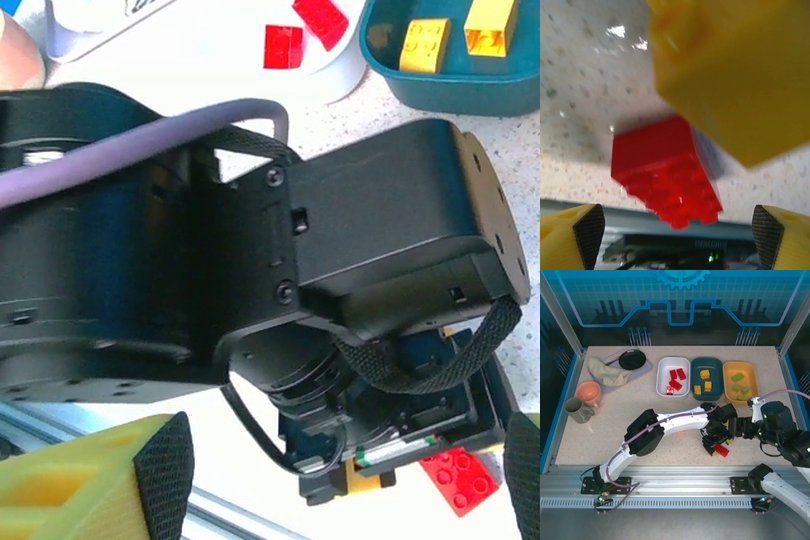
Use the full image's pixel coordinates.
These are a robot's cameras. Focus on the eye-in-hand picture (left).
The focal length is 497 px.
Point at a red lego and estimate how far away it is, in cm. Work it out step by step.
Position in the image: (462, 475)
Opposite edges: (440, 490), (481, 461)
Size in pixels = sqrt((481 - 440)^2 + (490 - 461)^2) = 50 px
True size: about 3.1 cm
Depth = focal length * true size / size in pixels = 497 * 3.1 / 50 = 30.8 cm
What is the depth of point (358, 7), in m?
0.397
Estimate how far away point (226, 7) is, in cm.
54.9
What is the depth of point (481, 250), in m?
0.126
